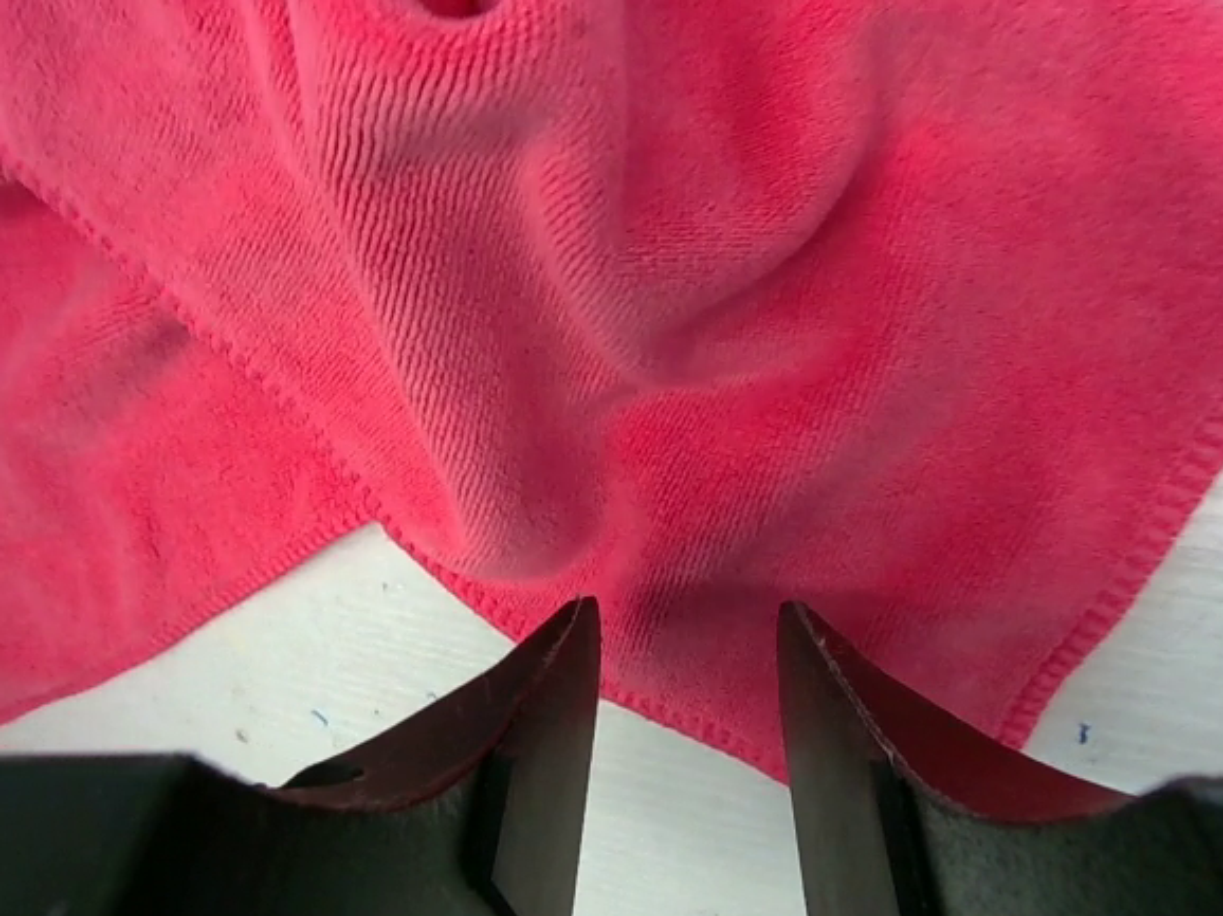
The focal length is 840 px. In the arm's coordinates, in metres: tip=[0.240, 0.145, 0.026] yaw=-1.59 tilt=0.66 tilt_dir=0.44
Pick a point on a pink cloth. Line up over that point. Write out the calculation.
Pink cloth: pixel (692, 312)
Where the gripper would land: (704, 600)
Offset right in the picture ≈ 0.001 m
Offset up in the picture ≈ 0.054 m
Picture right, in the arm's axes = (cos(yaw), sin(yaw)) = (cos(-1.59), sin(-1.59)) = (-0.019, -1.000)
Picture up, in the arm's axes = (-sin(yaw), cos(yaw)) = (1.000, -0.019)
Move = offset right · picture right + offset up · picture up = 0.001 · (-0.019, -1.000) + 0.054 · (1.000, -0.019) = (0.054, -0.002) m
Target = tip + move = (0.240, 0.145) + (0.054, -0.002) = (0.294, 0.143) m
Distance to move = √(0.054² + (-0.002)²) = 0.054 m
Lined up to begin with (within 0.02 m)? 0.054 ≥ 0.02, so no
